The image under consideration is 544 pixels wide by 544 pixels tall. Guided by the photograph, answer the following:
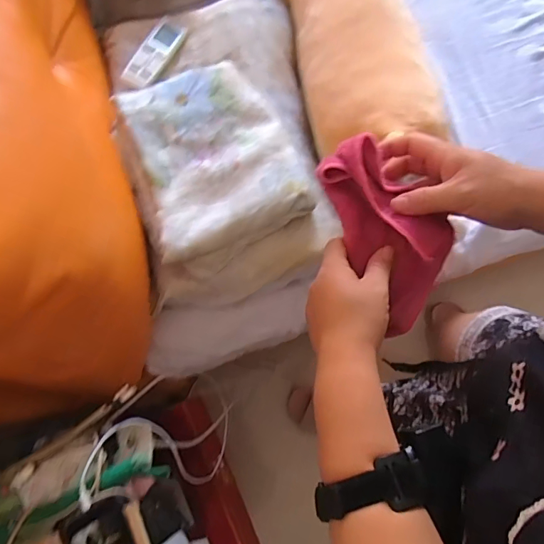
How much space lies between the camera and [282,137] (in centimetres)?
76.0

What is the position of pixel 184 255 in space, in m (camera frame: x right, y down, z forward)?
(-0.133, -0.023, 0.686)

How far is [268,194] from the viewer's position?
28.24 inches

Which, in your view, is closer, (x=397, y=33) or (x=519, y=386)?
(x=519, y=386)

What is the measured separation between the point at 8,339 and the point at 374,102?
1.988 ft

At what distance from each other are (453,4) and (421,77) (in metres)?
0.33

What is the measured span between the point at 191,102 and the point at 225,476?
0.72 metres

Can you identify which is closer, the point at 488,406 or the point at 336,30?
the point at 488,406

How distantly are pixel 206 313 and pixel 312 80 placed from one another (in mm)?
450

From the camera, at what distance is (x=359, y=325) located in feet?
1.15

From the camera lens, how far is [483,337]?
655 millimetres

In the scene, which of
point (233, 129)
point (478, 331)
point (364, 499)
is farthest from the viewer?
point (233, 129)

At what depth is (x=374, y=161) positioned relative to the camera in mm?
396

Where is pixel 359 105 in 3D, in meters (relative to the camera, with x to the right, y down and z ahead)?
(0.138, -0.258, 0.731)

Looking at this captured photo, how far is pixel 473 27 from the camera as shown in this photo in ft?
3.14

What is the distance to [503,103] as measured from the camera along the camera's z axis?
0.90m

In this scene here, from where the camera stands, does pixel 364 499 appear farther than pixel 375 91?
No

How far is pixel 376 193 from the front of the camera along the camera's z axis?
39.2cm

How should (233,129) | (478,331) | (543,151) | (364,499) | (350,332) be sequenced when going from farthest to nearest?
(543,151)
(233,129)
(478,331)
(350,332)
(364,499)

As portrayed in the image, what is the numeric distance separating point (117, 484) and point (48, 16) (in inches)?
25.81

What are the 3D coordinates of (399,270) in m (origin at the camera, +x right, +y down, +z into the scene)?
(0.112, 0.000, 0.400)

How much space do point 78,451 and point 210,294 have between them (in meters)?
0.31

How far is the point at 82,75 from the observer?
0.74 metres
